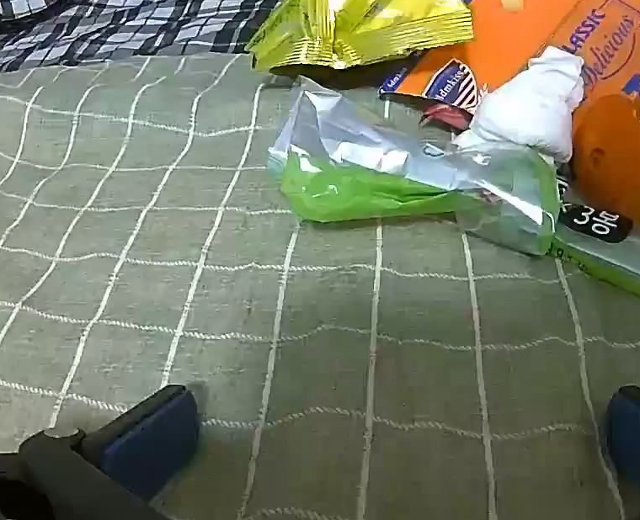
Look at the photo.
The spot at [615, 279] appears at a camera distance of 0.177 metres.
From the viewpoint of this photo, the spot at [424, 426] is 0.151 metres away.
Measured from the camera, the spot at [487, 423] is 0.149 metres away.
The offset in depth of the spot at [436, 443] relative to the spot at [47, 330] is -0.045 metres.
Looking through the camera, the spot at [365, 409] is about 0.157 metres away.
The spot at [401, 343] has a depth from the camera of 0.175 metres.
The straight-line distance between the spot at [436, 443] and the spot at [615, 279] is 0.079 metres.
